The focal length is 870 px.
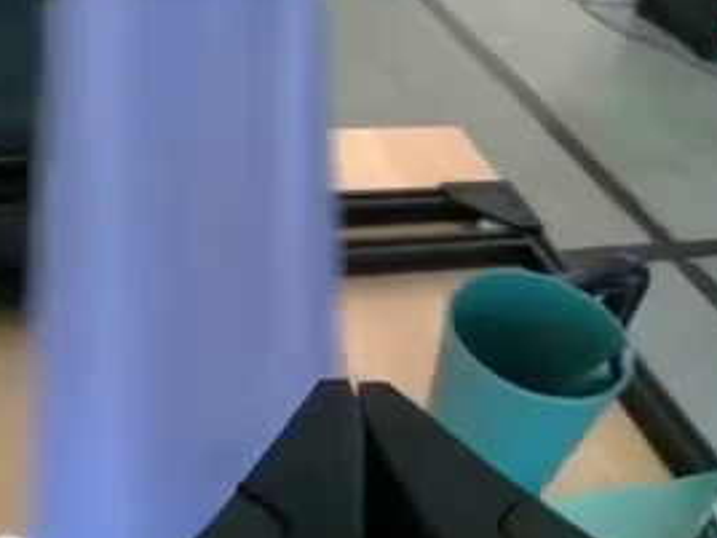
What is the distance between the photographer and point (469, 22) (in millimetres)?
3226

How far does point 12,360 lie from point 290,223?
40.4cm

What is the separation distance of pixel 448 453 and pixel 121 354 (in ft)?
0.185

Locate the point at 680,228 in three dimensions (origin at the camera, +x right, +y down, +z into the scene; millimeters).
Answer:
(842, -106, 2370)

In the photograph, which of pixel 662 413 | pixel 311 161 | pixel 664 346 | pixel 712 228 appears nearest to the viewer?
pixel 311 161

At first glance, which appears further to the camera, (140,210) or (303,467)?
(140,210)

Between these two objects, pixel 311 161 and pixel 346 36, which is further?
pixel 346 36

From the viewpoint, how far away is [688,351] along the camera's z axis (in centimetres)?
196.7

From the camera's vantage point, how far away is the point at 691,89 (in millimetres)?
3118

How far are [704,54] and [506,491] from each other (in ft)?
11.869

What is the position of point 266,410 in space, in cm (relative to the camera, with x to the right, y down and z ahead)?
(-1.3, 2.0, 12.1)

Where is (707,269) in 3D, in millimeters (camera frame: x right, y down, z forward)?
(862, 0, 2244)

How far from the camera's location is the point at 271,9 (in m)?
0.142

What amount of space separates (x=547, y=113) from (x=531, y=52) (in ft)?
1.484

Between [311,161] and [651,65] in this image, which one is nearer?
[311,161]

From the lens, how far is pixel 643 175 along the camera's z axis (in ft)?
8.428

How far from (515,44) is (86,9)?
3.156 metres

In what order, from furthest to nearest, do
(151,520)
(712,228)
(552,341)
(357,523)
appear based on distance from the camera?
(712,228), (552,341), (151,520), (357,523)

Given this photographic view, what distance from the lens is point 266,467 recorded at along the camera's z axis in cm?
7.9

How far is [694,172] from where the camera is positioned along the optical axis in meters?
2.642

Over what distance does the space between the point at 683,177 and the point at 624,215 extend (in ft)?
1.142

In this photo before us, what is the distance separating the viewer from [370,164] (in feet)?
2.368

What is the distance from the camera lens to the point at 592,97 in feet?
9.584
